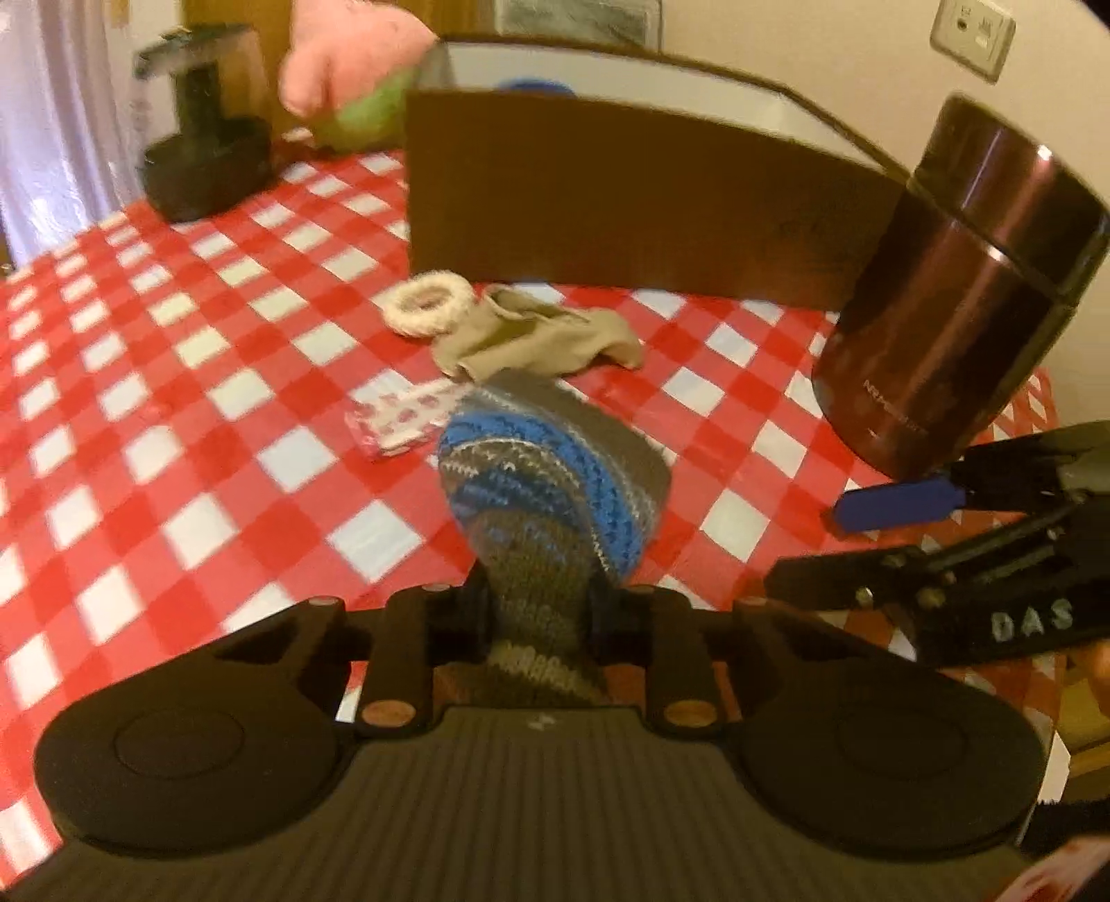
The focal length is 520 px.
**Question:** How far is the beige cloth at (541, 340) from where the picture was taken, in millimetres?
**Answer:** About 245 millimetres.

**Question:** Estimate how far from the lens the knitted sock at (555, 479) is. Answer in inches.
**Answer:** About 6.1 inches.

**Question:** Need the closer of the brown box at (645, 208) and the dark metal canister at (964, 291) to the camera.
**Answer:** The dark metal canister.

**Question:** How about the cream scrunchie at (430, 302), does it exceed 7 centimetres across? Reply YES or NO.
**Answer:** NO.

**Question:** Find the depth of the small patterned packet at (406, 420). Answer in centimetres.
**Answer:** About 22.5 centimetres.

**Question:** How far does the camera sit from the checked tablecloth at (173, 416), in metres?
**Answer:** About 0.210 metres.

